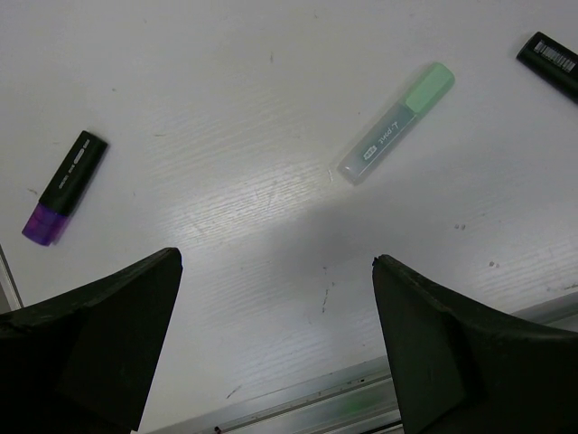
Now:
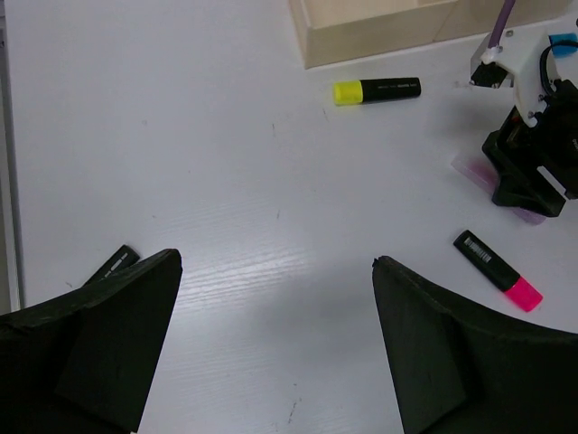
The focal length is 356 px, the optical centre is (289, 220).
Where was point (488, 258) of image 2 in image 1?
[570, 65]
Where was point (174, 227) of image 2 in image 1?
[142, 99]
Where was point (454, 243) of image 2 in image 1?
[519, 56]
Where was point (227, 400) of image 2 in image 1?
[245, 296]
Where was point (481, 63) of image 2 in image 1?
moved
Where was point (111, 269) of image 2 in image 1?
[74, 163]
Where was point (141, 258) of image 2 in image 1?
[110, 145]
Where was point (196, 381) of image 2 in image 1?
[205, 280]
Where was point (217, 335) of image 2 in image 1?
[220, 224]
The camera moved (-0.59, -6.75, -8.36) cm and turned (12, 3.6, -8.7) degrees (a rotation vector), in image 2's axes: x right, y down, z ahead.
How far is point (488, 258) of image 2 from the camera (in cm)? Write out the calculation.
Match in image 1: (570, 65)
Lens distortion: small
Without the rotation = (570, 65) rotated by (-12, -3.6, 8.7) degrees = (535, 189)
Shift in y = 189 − 258 = -69 px
Pixels from centre = 189 − 220 = -31 px
Depth = (focal length × move down − pixels from centre × move ahead) / shift = (356 × (-6.75) − (-31) × (-8.36)) / (-69) = (-2403 − 259.16) / (-69) = -2662.16 / (-69) = 38.6 cm
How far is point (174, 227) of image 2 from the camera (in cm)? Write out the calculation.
Match in image 1: (142, 99)
Lens distortion: small
Without the rotation = (142, 99) rotated by (-12, -3.6, 8.7) degrees = (138, 154)
Shift in y = 154 − 227 = -73 px
Pixels from centre = 154 − 220 = -66 px
Depth = (focal length × move down − pixels from centre × move ahead) / shift = (356 × (-6.75) − (-66) × (-8.36)) / (-73) = (-2403 − 551.76) / (-73) = -2954.76 / (-73) = 40.5 cm
